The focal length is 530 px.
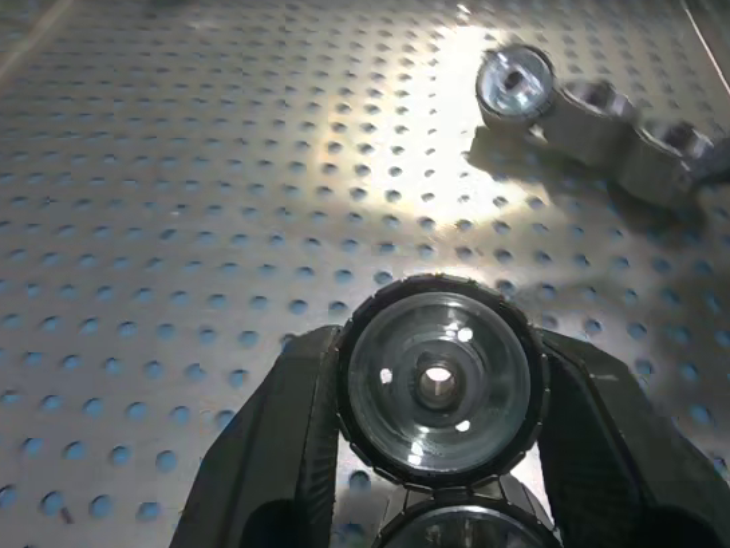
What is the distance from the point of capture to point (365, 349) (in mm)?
94

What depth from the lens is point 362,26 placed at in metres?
0.301

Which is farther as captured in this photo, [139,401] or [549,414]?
[139,401]

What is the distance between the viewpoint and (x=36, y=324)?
0.184 metres

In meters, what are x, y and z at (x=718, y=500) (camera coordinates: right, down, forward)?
(0.041, 0.027, 0.060)

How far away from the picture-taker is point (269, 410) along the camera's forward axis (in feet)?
0.244

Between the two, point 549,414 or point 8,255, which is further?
point 8,255

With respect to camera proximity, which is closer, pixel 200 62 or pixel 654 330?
pixel 654 330

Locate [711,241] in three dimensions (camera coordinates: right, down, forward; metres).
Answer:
(0.129, -0.012, 0.194)

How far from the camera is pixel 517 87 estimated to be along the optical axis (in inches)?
8.96

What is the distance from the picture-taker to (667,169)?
203 mm

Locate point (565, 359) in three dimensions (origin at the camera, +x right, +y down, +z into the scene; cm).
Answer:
(3.2, 1.4, 8.3)

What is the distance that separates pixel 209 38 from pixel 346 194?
0.150 meters

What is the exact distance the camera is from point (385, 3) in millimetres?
315

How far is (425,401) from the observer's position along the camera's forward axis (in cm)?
9.2

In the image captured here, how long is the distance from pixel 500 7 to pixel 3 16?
277 mm

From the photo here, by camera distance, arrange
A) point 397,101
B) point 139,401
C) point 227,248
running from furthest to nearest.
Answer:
point 397,101
point 227,248
point 139,401

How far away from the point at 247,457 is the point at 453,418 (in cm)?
3.9

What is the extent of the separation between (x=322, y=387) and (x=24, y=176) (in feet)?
0.709

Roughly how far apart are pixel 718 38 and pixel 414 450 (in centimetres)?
30.2

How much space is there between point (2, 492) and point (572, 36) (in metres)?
0.317

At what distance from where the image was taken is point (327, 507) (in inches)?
3.13

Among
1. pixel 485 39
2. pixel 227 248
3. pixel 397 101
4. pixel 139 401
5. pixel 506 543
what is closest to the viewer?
pixel 506 543
